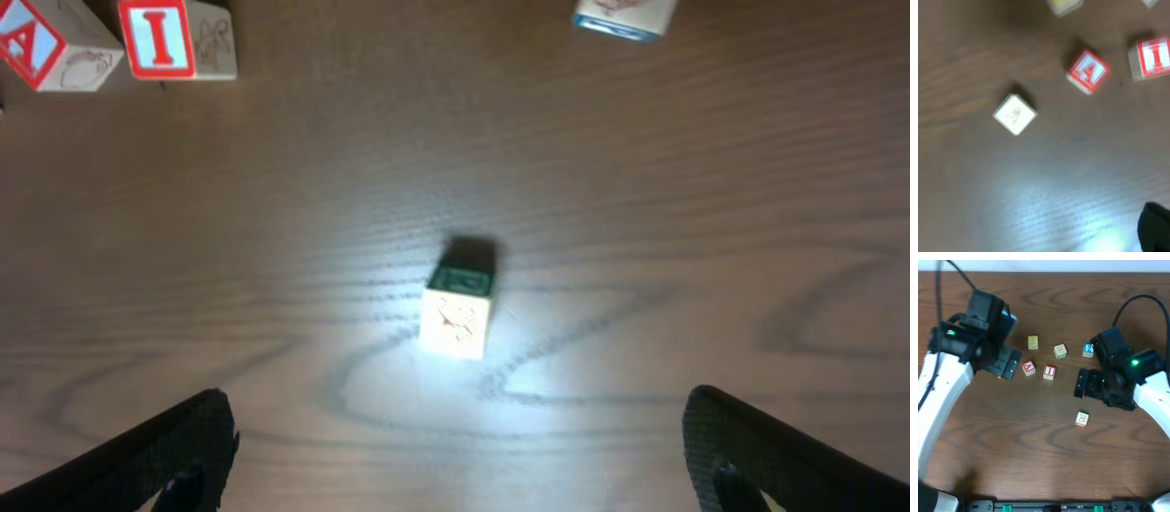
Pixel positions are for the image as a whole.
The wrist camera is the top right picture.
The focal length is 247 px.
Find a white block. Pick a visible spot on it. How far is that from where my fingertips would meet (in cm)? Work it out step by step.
Where the fingertips would meet: at (1020, 213), depth ≈ 9.5 cm
White block: at (1015, 113), depth ≈ 24.7 cm
Forward = object depth − fingertip depth = 24.7 − 9.5 = 15.2 cm
Right of the fingertips ≈ -0.7 cm
Down from the fingertips ≈ -4.7 cm
Total distance = √(forward² + right² + down²) = √(15.2² + (-0.7)² + (-4.7)²) = 15.9 cm
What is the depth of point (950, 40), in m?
0.277
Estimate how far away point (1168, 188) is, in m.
0.267
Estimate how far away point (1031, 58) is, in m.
0.269
